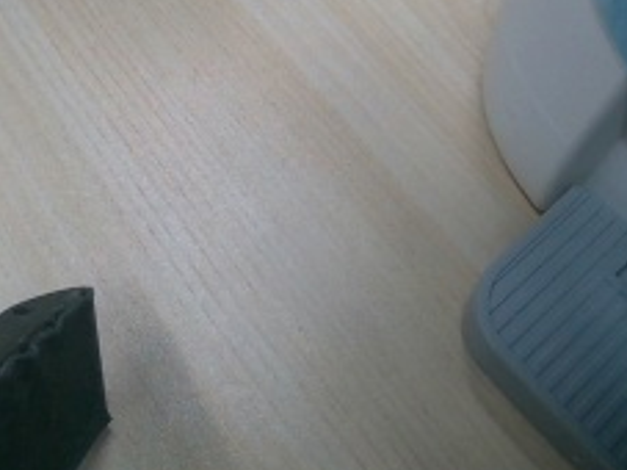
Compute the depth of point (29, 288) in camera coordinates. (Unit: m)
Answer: approximately 0.108 m
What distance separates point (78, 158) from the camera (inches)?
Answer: approximately 4.9 in
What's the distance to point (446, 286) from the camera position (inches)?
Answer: approximately 4.7 in
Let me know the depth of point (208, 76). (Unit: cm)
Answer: approximately 14.0 cm
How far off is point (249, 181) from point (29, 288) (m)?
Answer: approximately 0.047 m
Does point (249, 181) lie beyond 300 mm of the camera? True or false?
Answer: false
